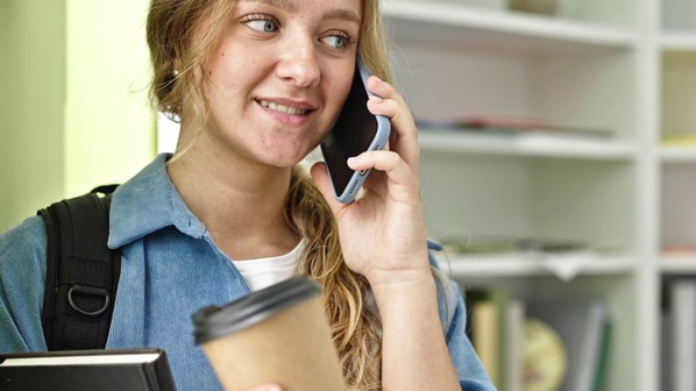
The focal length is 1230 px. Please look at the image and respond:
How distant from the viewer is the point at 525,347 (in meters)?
2.85

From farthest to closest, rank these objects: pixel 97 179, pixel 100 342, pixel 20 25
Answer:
1. pixel 97 179
2. pixel 20 25
3. pixel 100 342

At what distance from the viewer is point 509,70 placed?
313 centimetres

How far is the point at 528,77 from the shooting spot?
10.4 ft

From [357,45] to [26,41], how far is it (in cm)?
40

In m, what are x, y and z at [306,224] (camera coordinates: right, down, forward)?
(-0.04, 0.03, 1.34)

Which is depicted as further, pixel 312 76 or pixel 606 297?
pixel 606 297

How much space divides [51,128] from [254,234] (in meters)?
0.42

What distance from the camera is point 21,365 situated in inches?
38.6

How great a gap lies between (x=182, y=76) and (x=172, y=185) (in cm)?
11

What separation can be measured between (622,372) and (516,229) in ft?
1.53

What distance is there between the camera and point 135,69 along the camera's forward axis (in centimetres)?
177

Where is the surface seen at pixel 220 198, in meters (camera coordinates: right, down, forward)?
(-0.13, 0.00, 1.27)

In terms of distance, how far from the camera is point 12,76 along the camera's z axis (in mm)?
1321

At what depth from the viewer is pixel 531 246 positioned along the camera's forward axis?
274 cm

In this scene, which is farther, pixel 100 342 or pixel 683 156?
pixel 683 156

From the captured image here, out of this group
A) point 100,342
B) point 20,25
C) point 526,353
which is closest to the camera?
point 100,342

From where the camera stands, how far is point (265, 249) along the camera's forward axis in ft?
4.25

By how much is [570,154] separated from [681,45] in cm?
41

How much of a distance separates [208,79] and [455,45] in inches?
71.1

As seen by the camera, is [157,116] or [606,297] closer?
[157,116]

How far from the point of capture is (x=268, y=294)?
2.52ft

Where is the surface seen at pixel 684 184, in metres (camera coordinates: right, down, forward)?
(0.88, -0.03, 3.20)
